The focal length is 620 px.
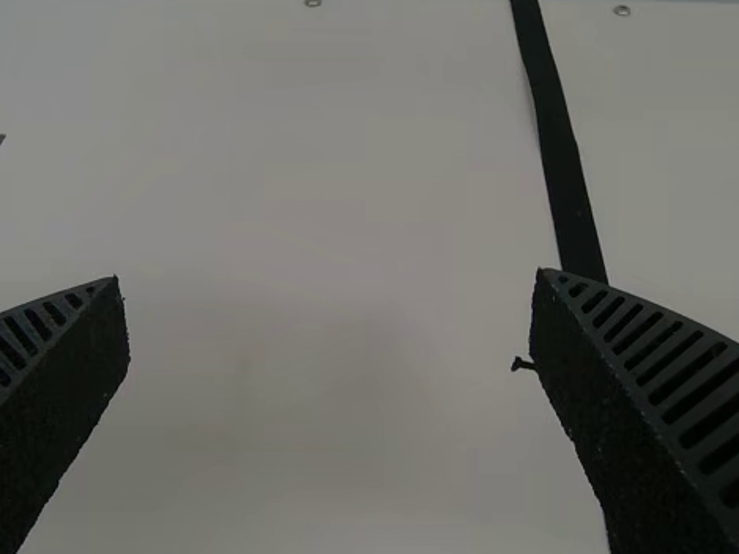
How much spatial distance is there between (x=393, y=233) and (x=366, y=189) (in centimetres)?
3.9

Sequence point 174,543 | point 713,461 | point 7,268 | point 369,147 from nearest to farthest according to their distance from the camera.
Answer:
point 713,461
point 174,543
point 7,268
point 369,147

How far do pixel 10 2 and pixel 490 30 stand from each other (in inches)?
15.69

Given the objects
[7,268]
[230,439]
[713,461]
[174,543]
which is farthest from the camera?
[7,268]

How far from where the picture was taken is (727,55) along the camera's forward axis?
1.539 feet

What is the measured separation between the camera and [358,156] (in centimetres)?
39.5

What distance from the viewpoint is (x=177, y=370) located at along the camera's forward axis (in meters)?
0.298

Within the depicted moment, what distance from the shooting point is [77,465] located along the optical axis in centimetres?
26.8

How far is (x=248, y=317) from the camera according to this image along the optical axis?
31.8 cm

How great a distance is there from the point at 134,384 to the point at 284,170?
0.162 metres

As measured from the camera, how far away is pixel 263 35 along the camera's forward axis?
48.4 cm

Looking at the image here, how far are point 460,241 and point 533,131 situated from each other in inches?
4.40

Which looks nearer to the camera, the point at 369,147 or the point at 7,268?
the point at 7,268

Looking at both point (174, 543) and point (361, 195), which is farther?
point (361, 195)

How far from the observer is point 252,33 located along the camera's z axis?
484 millimetres

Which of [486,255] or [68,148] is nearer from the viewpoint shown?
[486,255]

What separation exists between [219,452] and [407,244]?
151 mm

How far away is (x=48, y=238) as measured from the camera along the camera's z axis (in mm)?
352

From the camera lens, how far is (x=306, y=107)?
0.426 metres

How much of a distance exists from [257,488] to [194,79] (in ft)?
1.008

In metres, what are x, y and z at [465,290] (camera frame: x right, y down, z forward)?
(0.051, 0.007, 0.330)

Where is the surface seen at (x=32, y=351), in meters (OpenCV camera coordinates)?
(-0.052, 0.012, 0.094)

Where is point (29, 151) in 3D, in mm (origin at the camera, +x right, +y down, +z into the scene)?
(-220, -81, 399)
